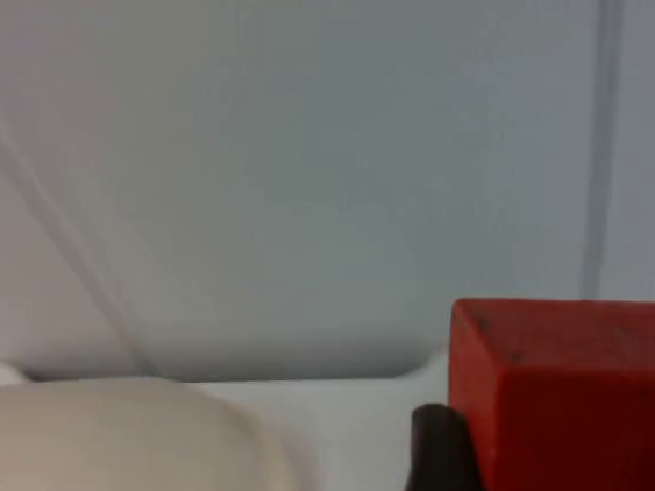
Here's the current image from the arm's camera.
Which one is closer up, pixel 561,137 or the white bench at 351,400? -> pixel 561,137
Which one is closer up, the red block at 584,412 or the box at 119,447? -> the red block
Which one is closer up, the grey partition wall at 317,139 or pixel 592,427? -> pixel 592,427
